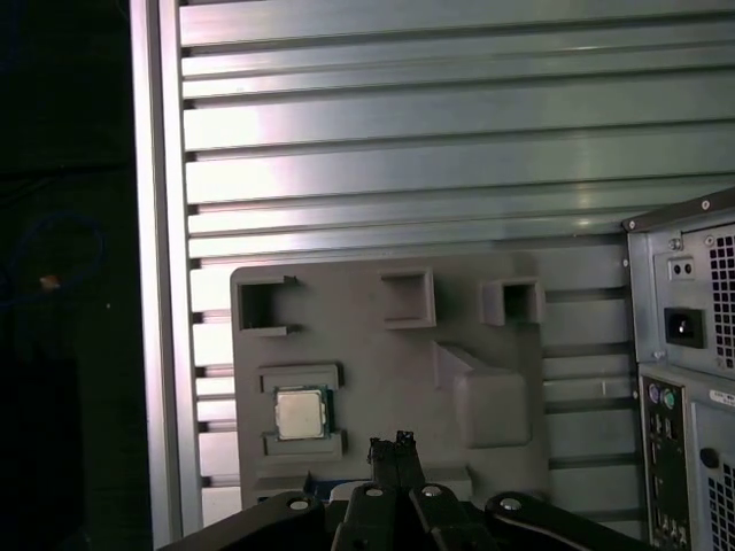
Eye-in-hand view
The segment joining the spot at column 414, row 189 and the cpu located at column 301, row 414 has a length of 18 centimetres.
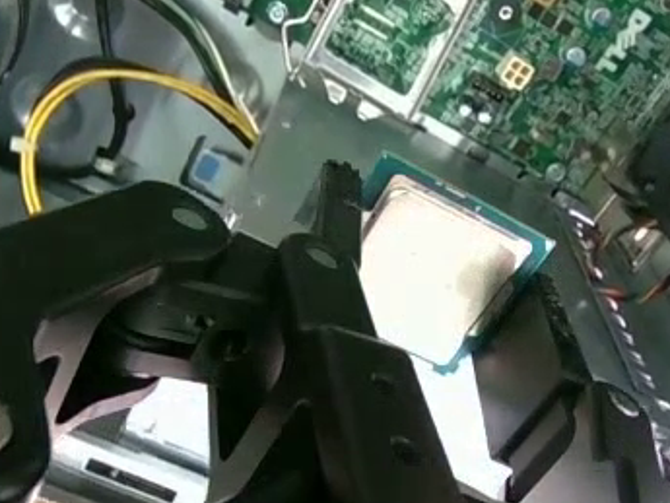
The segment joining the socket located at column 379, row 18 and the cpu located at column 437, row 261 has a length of 18 centimetres.
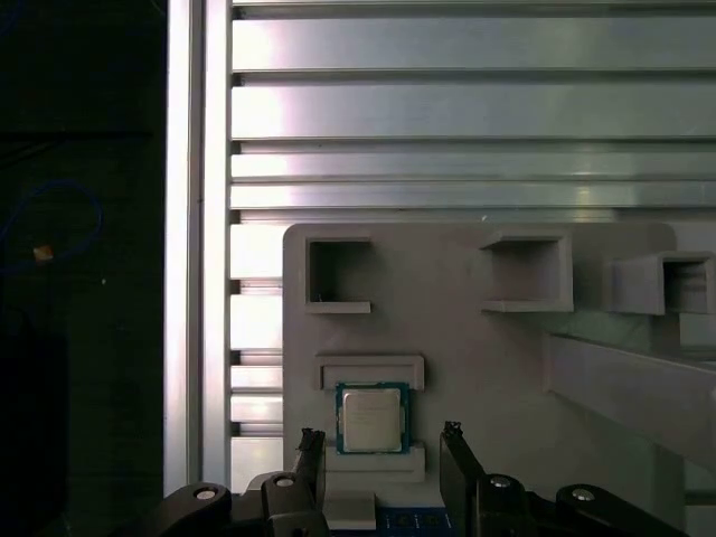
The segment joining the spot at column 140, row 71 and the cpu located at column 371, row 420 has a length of 122 centimetres.
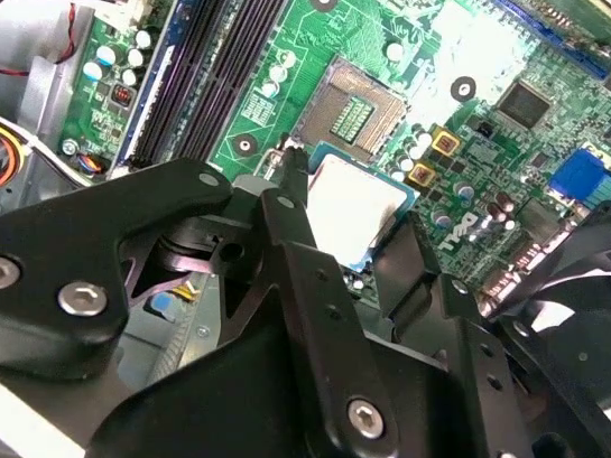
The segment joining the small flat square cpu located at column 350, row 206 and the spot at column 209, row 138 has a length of 10 centimetres.
